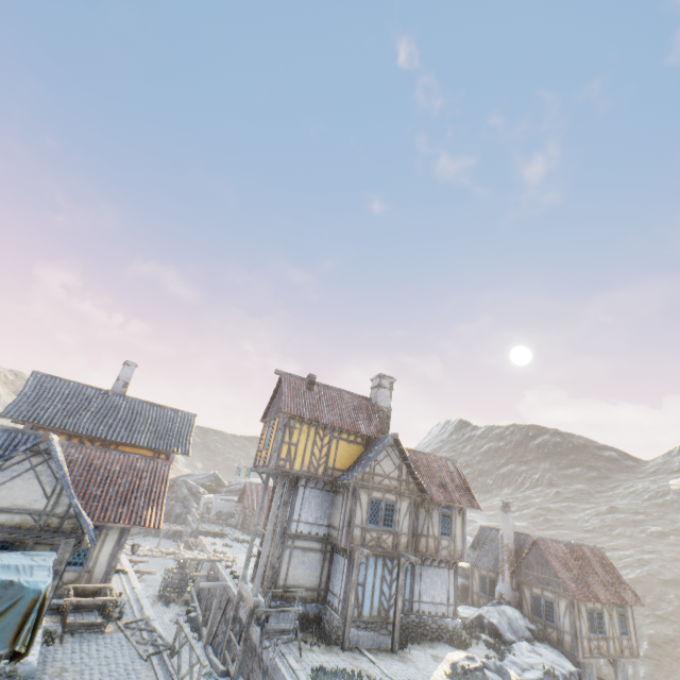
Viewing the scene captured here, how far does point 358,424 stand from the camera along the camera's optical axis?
21672 mm

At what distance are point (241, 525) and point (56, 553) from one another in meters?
38.6

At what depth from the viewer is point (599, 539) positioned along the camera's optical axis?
64.0 m

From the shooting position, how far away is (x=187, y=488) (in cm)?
5631

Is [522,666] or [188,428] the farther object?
[188,428]

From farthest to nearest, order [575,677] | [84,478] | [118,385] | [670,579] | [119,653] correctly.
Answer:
[670,579] → [118,385] → [575,677] → [84,478] → [119,653]

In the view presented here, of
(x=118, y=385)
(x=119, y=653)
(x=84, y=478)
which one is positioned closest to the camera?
(x=119, y=653)

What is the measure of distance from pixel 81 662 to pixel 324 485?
11.7m

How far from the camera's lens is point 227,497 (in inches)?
2290

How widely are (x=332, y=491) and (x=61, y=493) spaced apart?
12.9m

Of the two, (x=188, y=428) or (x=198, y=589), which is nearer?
(x=188, y=428)

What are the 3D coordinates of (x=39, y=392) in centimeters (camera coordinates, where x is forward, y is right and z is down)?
(2025, -1788, 313)

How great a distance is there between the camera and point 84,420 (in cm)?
2056

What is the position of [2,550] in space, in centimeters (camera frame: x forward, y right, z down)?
(998, -991, 619)

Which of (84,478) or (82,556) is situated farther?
(84,478)

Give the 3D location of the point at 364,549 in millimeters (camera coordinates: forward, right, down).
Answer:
(16297, 1197, 10058)

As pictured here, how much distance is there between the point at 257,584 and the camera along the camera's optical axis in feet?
56.0

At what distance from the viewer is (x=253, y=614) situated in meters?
16.6

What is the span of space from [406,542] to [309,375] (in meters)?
11.1

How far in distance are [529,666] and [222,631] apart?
16.4 metres

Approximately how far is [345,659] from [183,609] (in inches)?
688

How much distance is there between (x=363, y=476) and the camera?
18.7 meters

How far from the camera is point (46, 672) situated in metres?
10.2
